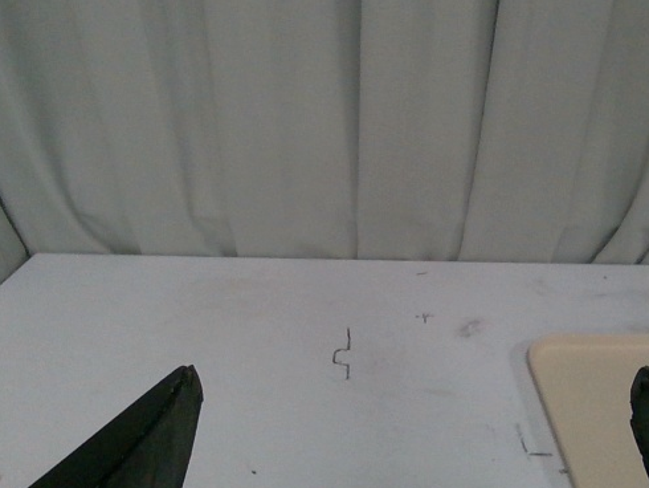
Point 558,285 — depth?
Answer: 57.0 centimeters.
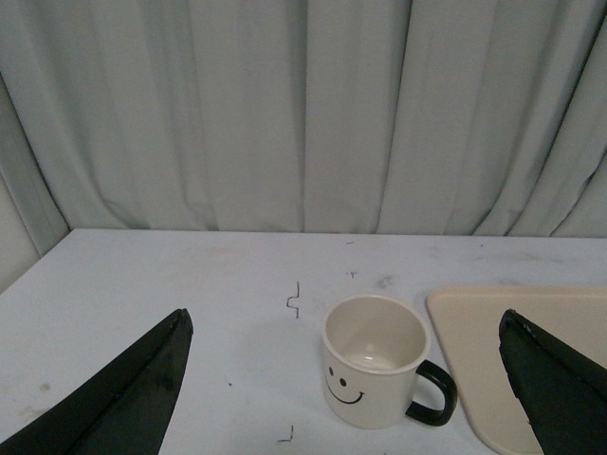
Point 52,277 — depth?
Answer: 53.8 centimeters.
